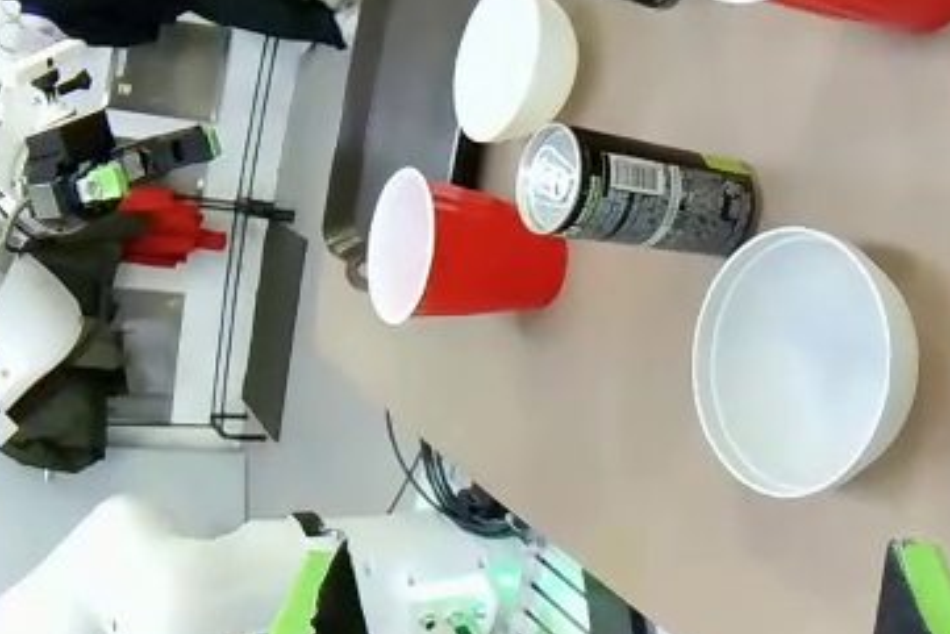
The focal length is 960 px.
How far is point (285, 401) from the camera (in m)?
3.849
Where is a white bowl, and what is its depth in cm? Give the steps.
Location: (801, 332)
Endpoints: (805, 230), (805, 495)
Span in the image = 495 - 230 = 265 px
Physical span ≈ 11.3 cm
Depth = focal length × physical span / span in the image = 960 × 11.3 / 265 = 40.9 cm
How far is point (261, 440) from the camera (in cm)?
409.9
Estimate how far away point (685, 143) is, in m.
0.531
